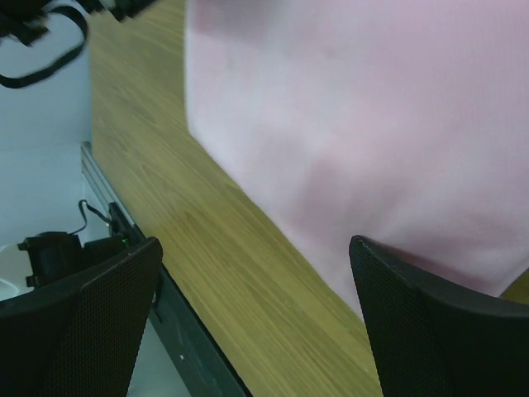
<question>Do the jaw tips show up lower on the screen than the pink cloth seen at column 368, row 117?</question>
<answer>Yes</answer>
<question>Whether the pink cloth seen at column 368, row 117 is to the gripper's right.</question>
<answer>Yes</answer>
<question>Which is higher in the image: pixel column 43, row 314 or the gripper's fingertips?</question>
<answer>The gripper's fingertips</answer>
